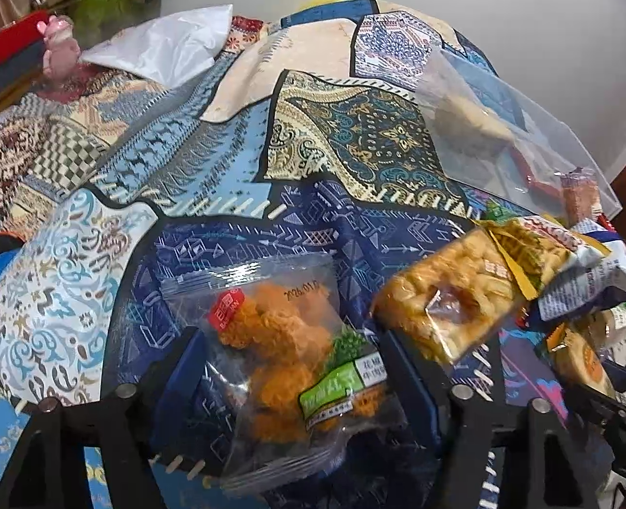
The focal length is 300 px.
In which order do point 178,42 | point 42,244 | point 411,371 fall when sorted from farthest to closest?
1. point 178,42
2. point 42,244
3. point 411,371

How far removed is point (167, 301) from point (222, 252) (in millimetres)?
40

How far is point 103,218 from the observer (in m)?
0.15

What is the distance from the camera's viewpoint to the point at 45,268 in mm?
111

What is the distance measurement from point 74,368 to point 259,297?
0.10 meters

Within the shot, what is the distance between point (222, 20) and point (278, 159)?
0.75 meters

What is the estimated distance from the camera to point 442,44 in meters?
0.44

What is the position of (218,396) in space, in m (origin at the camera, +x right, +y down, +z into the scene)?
(-0.037, 0.057, 0.104)

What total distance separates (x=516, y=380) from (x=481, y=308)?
0.06 metres

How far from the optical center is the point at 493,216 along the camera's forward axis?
18.0cm

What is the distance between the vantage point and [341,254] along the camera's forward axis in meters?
0.15

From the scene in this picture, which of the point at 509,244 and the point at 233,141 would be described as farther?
the point at 233,141

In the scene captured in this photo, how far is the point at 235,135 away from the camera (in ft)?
0.77

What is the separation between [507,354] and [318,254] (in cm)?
12.6

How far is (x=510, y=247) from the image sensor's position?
0.437 feet

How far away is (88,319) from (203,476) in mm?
89

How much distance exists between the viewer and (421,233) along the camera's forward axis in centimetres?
17.5

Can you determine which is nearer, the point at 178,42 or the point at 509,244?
the point at 509,244

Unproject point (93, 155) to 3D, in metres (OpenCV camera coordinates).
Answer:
(-0.348, -0.161, 0.358)

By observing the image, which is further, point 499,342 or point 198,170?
point 198,170

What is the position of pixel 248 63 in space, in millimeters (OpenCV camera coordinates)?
(-78, -239, 308)

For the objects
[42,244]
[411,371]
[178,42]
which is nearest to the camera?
[411,371]

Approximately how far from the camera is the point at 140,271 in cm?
12.5
